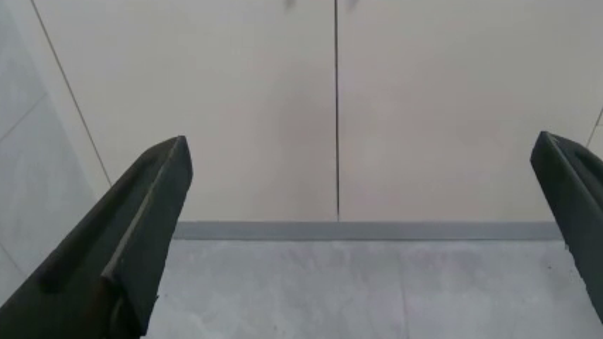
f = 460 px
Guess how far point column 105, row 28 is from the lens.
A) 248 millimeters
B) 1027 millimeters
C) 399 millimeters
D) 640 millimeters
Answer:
D) 640 millimeters
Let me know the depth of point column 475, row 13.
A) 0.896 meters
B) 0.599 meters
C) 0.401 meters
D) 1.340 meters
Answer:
B) 0.599 meters
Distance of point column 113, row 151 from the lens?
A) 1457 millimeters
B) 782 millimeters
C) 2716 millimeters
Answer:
B) 782 millimeters
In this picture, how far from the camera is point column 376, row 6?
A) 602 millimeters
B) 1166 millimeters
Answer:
A) 602 millimeters
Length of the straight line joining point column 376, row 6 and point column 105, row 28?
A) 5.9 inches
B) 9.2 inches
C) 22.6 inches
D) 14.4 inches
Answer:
D) 14.4 inches
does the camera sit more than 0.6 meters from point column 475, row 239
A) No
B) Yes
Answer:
B) Yes
